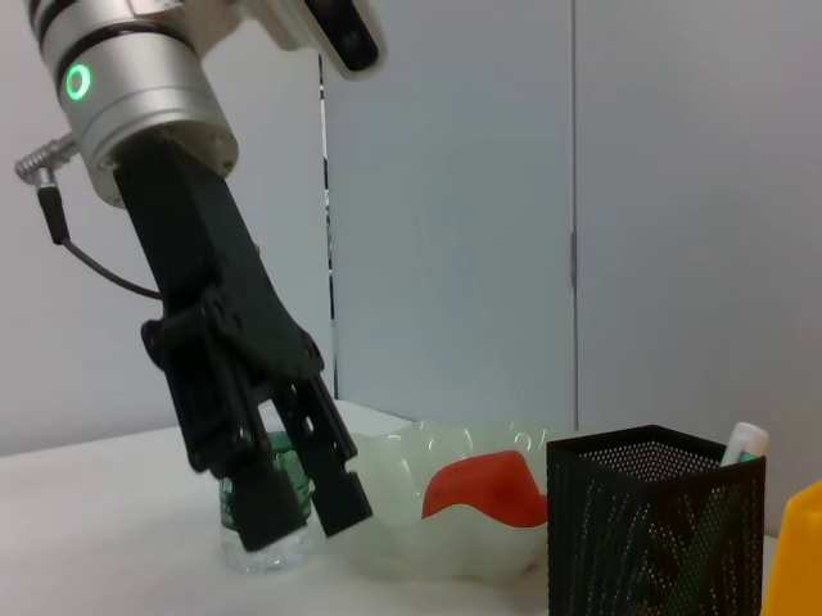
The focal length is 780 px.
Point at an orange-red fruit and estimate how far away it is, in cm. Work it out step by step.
Position in the image: (483, 492)
Edges: (427, 488), (537, 488)
Size in pixels = 537 - 427 = 110 px
Real size ≈ 7.3 cm
Distance from the camera = focal length × real size / size in pixels = 780 × 7.3 / 110 = 51.8 cm
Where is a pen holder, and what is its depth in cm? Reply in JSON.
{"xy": [649, 526], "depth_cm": 33.0}
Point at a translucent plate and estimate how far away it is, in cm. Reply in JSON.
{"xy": [424, 534], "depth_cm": 44.9}
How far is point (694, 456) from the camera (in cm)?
39.7
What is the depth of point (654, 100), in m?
0.59
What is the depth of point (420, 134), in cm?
82.1
